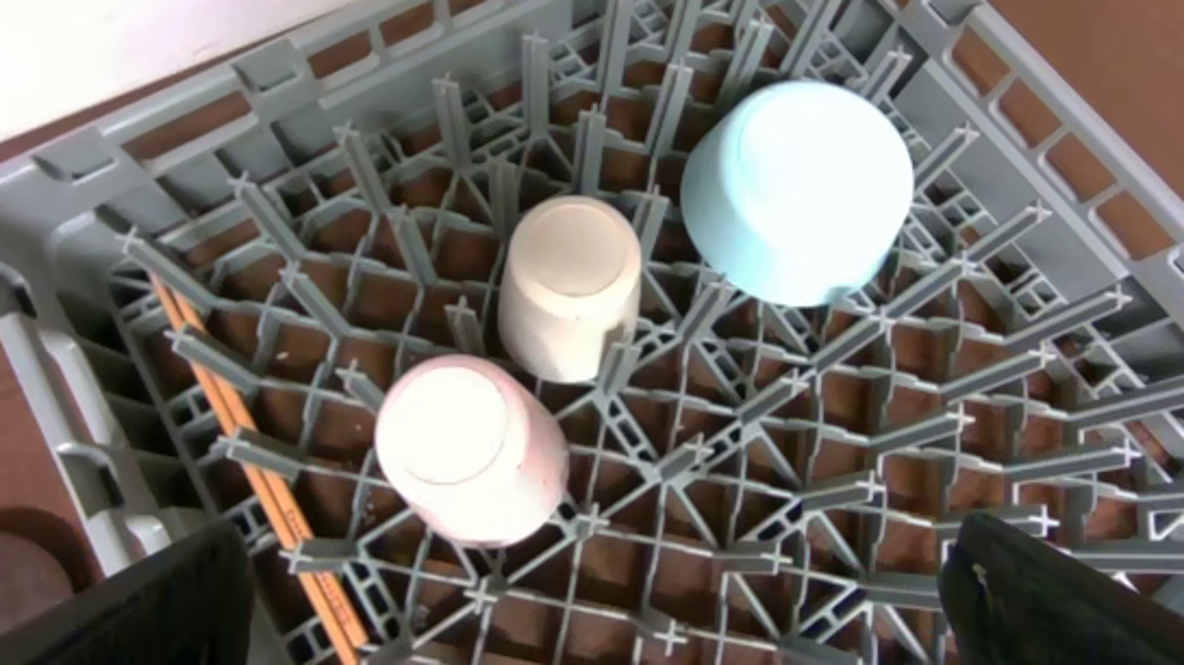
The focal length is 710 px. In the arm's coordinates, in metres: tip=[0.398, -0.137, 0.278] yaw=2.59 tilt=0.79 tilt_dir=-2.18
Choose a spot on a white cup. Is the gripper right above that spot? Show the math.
White cup: at (572, 279)
Spot straight below the gripper: (558, 588)
Gap right in the picture: about 0.002 m
Gap up in the picture: about 0.122 m
Picture right, in the arm's axes = (cos(yaw), sin(yaw)) = (cos(2.59), sin(2.59)) = (-0.852, 0.524)
Picture up, in the arm's axes = (-sin(yaw), cos(yaw)) = (-0.524, -0.852)
Move = gap right * picture right + gap up * picture up = 0.002 * (-0.852, 0.524) + 0.122 * (-0.524, -0.852) = (-0.066, -0.103) m
New position = tip + move = (0.398, -0.137) + (-0.066, -0.103) = (0.332, -0.240) m
Distance to move = sqrt((-0.066)^2 + (-0.103)^2) = 0.122 m
Lined up (within 0.02 m)? 0.122 >= 0.02, so no
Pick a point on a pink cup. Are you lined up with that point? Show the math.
Pink cup: at (470, 437)
Spot straight below the gripper: (558, 588)
Gap right in the picture: about -0.035 m
Gap up in the picture: about 0.050 m
Picture right, in the arm's axes = (cos(yaw), sin(yaw)) = (cos(2.59), sin(2.59)) = (-0.852, 0.524)
Picture up, in the arm's axes = (-sin(yaw), cos(yaw)) = (-0.524, -0.852)
Move = gap right * picture right + gap up * picture up = -0.035 * (-0.852, 0.524) + 0.050 * (-0.524, -0.852) = (0.004, -0.061) m
New position = tip + move = (0.398, -0.137) + (0.004, -0.061) = (0.402, -0.198) m
Distance to move = sqrt(0.004^2 + (-0.061)^2) = 0.061 m
Lined up (within 0.02 m)? 0.061 >= 0.02, so no
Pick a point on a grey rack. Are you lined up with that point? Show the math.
Grey rack: at (1015, 381)
Spot straight below the gripper: (558, 588)
Gap right in the picture: about 0.253 m
Gap up in the picture: about 0.108 m
Picture right, in the arm's axes = (cos(yaw), sin(yaw)) = (cos(2.59), sin(2.59)) = (-0.852, 0.524)
Picture up, in the arm's axes = (-sin(yaw), cos(yaw)) = (-0.524, -0.852)
Move = gap right * picture right + gap up * picture up = 0.253 * (-0.852, 0.524) + 0.108 * (-0.524, -0.852) = (-0.272, 0.041) m
New position = tip + move = (0.398, -0.137) + (-0.272, 0.041) = (0.126, -0.096) m
Distance to move = sqrt((-0.272)^2 + 0.041^2) = 0.275 m
Lined up (within 0.02 m)? 0.275 >= 0.02, so no
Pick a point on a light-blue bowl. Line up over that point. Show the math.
Light-blue bowl: at (798, 170)
Spot straight below the gripper: (558, 588)
Gap right in the picture: about 0.109 m
Gap up in the picture: about 0.187 m
Picture right, in the arm's axes = (cos(yaw), sin(yaw)) = (cos(2.59), sin(2.59)) = (-0.852, 0.524)
Picture up, in the arm's axes = (-sin(yaw), cos(yaw)) = (-0.524, -0.852)
Move = gap right * picture right + gap up * picture up = 0.109 * (-0.852, 0.524) + 0.187 * (-0.524, -0.852) = (-0.191, -0.102) m
New position = tip + move = (0.398, -0.137) + (-0.191, -0.102) = (0.207, -0.239) m
Distance to move = sqrt((-0.191)^2 + (-0.102)^2) = 0.217 m
Already lined up (within 0.02 m)? 0.217 >= 0.02, so no
